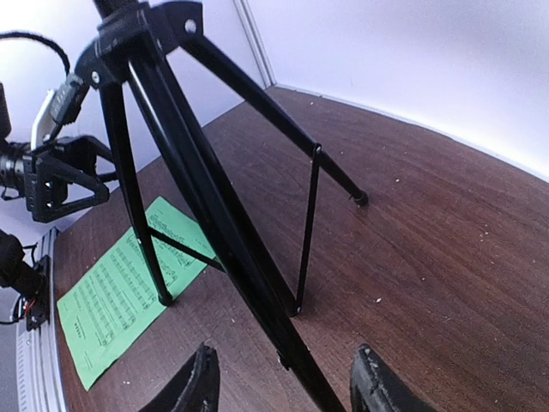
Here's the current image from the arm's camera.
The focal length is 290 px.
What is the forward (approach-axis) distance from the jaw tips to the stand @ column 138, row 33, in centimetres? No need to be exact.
4

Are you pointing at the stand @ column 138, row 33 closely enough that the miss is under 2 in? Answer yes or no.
No.

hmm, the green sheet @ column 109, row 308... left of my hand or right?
left

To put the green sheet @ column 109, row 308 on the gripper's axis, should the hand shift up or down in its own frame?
down

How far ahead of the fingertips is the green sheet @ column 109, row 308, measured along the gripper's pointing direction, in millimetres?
210

